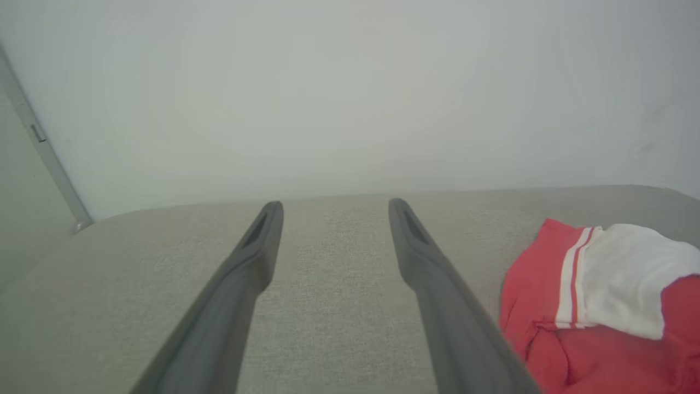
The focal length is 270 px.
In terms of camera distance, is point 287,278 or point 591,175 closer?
point 287,278

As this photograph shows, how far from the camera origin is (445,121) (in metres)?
0.569

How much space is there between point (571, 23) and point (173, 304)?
2.593 ft

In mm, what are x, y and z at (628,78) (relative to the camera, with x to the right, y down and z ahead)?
(624, -246, 558)

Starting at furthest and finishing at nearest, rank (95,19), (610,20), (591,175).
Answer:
(591,175) > (610,20) > (95,19)

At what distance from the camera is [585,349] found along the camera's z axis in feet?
0.573

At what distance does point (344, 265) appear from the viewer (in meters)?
0.299

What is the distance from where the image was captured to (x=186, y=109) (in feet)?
1.708

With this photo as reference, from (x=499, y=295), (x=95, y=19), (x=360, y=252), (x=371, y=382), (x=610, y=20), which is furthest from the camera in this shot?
(x=610, y=20)

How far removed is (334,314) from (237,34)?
486 mm

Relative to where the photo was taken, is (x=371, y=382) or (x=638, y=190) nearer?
(x=371, y=382)

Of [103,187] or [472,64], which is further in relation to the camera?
[103,187]

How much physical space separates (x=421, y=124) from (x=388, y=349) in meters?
0.460

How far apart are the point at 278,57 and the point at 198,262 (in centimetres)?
37.9

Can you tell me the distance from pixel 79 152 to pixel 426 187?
0.765 meters

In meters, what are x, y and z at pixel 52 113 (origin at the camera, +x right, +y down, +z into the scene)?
(-0.589, -0.151, 0.500)

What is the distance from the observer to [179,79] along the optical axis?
1.622ft

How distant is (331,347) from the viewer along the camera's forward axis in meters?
0.218

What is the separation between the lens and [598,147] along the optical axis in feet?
2.068

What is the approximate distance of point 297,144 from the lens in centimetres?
56.8

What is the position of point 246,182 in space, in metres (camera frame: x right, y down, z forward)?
(-0.227, -0.014, 0.602)

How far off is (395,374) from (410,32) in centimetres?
52.3

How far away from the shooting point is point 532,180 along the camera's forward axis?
65.7 cm
